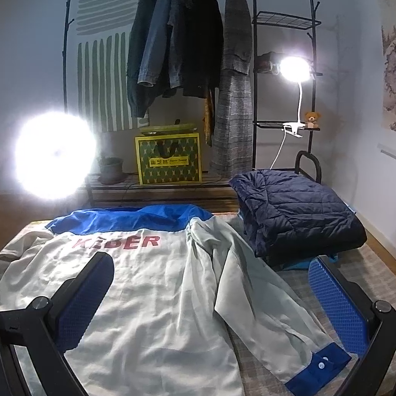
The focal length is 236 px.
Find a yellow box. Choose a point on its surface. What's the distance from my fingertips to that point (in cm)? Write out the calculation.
Where the fingertips would meet: at (209, 244), depth ~ 12.9 cm
Yellow box: at (168, 159), depth ~ 124.7 cm
Ahead = object depth - fingertip depth = 124.7 - 12.9 = 111.8 cm
Right of the fingertips ~ -20.9 cm
Down from the fingertips ~ -14.3 cm
Total distance = sqrt(ahead**2 + right**2 + down**2) = sqrt(111.8**2 + (-20.9)**2 + (-14.3)**2) = 114.6 cm
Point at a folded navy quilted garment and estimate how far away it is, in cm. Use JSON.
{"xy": [296, 218], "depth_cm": 53.5}
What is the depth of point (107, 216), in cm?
73.8
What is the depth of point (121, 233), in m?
0.666
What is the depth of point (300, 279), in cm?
47.6
